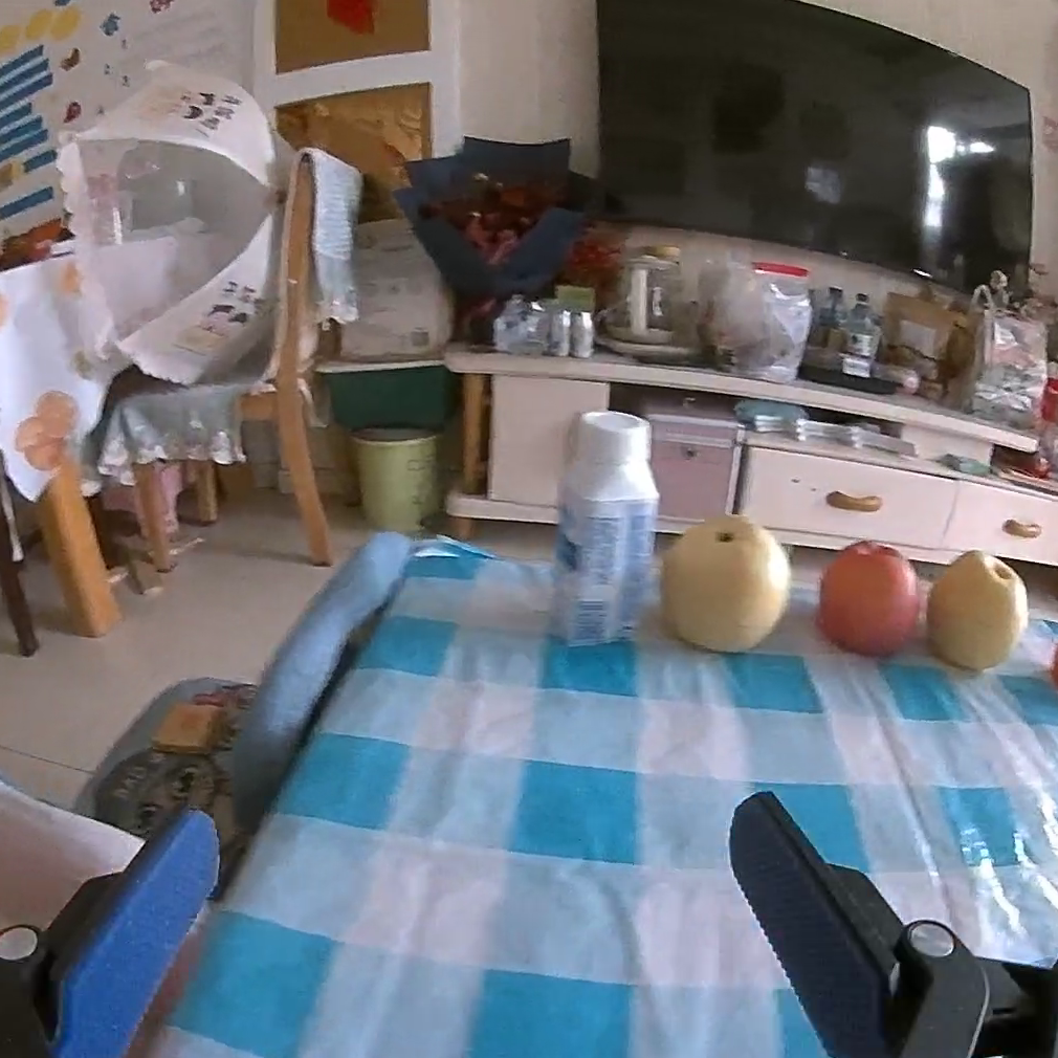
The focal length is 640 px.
checking depth order, the red apple at x=869, y=599 or the blue-and-white checked plastic cloth at x=533, y=885 nearer the camera? Of the red apple at x=869, y=599 and the blue-and-white checked plastic cloth at x=533, y=885, the lower depth value goes to the blue-and-white checked plastic cloth.
Estimate the distance that separates the blue-and-white checked plastic cloth at x=533, y=885 and the yellow pear at x=724, y=587. The distance of the blue-and-white checked plastic cloth at x=533, y=885 from the yellow pear at x=724, y=587 is about 20.5 cm.
will need to grip the pale blue label at x=603, y=529, how wide is it From the image, the width of the pale blue label at x=603, y=529 is estimated at 5.6 cm.
The white cabinet at x=774, y=446 and the red apple at x=869, y=599: distance? The distance from the white cabinet at x=774, y=446 to the red apple at x=869, y=599 is 103.3 cm.
